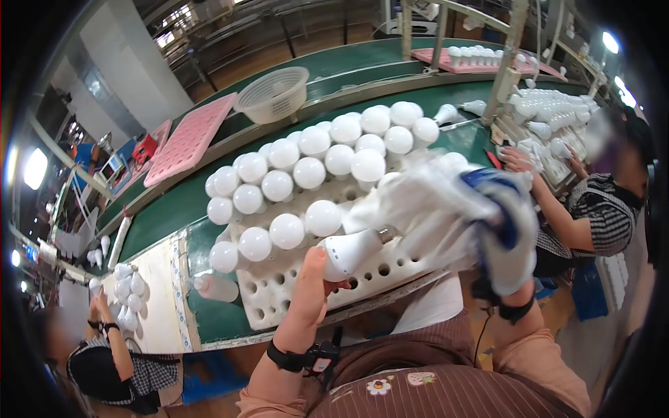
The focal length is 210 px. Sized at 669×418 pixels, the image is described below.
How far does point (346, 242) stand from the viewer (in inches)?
11.16

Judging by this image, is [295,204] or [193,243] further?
[193,243]

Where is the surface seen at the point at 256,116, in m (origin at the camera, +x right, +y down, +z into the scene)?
(-0.262, -0.329, 0.621)

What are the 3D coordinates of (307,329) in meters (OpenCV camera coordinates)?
(-0.040, 0.161, 0.270)

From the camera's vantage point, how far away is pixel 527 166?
1.528 feet

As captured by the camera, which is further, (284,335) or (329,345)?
(329,345)

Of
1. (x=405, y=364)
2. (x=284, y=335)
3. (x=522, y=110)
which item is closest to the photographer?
(x=284, y=335)

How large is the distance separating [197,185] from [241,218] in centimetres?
40.4

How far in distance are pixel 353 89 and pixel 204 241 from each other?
0.728m

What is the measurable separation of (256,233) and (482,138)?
2.535 feet

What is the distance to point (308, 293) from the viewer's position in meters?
0.266

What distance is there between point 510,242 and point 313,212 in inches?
12.04

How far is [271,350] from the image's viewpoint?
26.4cm

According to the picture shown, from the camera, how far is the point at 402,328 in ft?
1.611

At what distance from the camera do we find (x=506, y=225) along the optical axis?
151 mm

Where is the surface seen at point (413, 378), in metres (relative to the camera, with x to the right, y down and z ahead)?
(0.108, 0.226, 0.218)

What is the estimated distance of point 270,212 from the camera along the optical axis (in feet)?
1.604

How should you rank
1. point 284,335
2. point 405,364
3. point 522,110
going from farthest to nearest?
point 522,110 > point 405,364 > point 284,335

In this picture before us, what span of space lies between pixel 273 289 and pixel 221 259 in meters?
0.124

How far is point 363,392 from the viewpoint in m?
0.209

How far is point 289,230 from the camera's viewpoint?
0.374m

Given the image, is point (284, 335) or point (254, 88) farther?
point (254, 88)

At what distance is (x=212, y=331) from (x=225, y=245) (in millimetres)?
293
